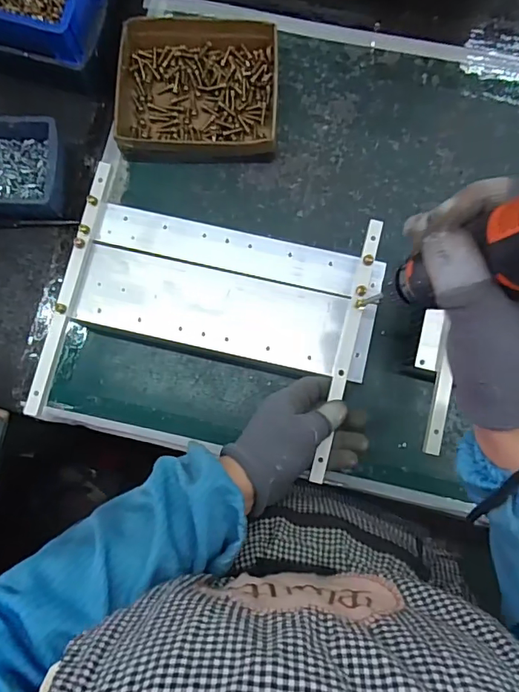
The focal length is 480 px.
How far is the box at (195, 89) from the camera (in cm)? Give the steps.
Endpoints: (115, 91), (277, 91)
Actual size ≈ 17.8 cm
Size in the image = 277 − 115 = 162 px
Distance = focal length × actual size ÷ size in the image = 480 × 17.8 ÷ 162 = 52.7 cm
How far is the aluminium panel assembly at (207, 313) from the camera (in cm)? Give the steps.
Endpoints: (63, 284), (367, 360)
Actual size ≈ 29.7 cm
Size in the image = √((367 − 63)² + (360 − 284)²) = 313 px
Distance = focal length × actual size ÷ size in the image = 480 × 29.7 ÷ 313 = 45.5 cm
